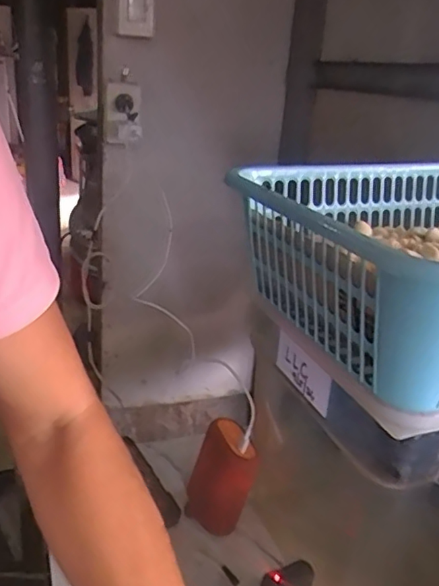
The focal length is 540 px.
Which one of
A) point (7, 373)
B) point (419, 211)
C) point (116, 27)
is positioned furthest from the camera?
point (116, 27)

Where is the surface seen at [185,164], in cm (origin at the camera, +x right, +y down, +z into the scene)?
(-9.1, -34.5, 142.7)

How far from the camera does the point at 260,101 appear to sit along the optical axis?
4.382 ft

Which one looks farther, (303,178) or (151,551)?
(303,178)

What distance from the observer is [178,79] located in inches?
57.71

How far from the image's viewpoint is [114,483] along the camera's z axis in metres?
0.308

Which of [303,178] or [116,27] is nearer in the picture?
[303,178]

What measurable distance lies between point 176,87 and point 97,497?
1346 millimetres

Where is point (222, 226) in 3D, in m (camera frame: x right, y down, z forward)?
(0.008, -0.172, 1.382)

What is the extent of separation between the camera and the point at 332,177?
2.020 ft

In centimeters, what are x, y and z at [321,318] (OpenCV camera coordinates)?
(8.6, 2.1, 45.3)

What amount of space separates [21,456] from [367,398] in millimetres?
249

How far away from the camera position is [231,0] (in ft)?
4.449

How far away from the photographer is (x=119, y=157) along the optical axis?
1.170 m

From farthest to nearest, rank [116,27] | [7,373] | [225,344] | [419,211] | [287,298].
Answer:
[225,344], [116,27], [419,211], [287,298], [7,373]

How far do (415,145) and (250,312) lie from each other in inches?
21.30

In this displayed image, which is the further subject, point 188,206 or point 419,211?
point 188,206

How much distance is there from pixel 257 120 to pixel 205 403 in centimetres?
77.6

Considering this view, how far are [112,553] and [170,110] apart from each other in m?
1.343

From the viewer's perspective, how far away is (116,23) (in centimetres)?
107.2

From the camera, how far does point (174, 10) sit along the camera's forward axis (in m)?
1.440

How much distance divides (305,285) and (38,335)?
0.795ft

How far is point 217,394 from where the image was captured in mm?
1503
